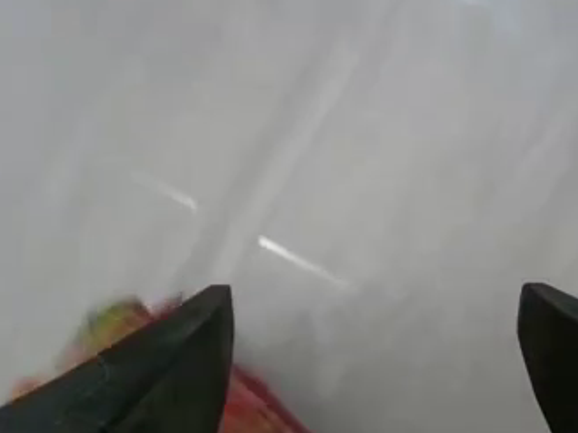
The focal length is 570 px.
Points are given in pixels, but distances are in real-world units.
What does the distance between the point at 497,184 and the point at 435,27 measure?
5.0 cm

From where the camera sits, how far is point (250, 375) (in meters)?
0.151

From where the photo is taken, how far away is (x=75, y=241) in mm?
165

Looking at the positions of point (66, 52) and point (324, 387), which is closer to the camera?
point (324, 387)

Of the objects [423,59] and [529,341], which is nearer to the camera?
[529,341]

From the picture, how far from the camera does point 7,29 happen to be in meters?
0.181

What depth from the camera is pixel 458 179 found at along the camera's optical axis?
0.155 m

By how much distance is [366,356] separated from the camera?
15.0 cm

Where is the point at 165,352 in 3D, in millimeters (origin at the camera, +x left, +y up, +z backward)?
(17, -18, -79)

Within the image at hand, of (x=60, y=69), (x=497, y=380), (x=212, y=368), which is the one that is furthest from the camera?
(x=60, y=69)

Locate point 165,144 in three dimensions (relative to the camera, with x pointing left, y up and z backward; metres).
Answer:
(0.035, 0.021, -0.168)

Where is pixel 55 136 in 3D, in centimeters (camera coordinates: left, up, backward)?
(6.8, 2.3, -17.2)

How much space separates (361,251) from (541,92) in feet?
0.223

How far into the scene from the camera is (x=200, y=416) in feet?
0.289

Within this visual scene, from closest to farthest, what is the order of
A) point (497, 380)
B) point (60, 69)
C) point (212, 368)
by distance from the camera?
point (212, 368)
point (497, 380)
point (60, 69)

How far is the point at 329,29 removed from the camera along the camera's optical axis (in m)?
0.168

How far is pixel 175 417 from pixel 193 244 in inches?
3.37

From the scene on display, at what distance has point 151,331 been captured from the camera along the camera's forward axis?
8.7 centimetres

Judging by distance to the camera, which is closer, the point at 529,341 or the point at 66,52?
the point at 529,341

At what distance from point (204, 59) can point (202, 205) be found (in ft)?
0.145

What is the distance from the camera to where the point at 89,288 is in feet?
0.532

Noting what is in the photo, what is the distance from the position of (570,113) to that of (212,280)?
0.358 ft
